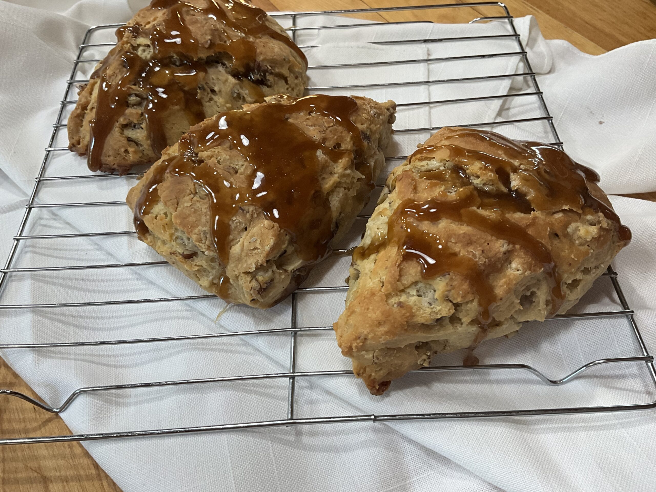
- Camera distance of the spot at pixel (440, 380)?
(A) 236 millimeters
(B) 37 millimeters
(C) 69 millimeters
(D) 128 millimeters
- (A)
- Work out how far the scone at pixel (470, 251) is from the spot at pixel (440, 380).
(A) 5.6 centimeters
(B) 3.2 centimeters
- (A)
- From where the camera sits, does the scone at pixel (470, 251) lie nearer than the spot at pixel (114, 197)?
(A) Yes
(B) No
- (A)
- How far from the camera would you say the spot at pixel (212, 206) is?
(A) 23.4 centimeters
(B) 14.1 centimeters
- (A)
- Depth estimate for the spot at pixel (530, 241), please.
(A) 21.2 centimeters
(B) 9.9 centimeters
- (A)
